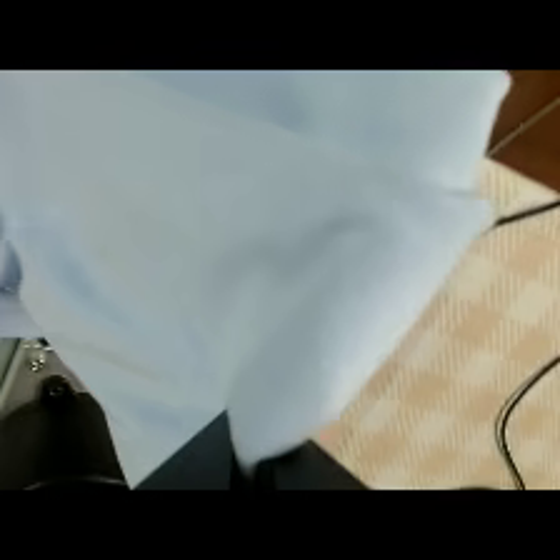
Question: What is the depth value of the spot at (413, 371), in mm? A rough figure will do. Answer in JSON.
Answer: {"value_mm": 502}

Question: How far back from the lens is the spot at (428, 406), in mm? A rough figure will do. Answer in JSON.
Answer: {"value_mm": 529}

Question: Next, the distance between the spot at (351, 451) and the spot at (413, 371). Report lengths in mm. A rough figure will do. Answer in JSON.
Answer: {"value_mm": 94}

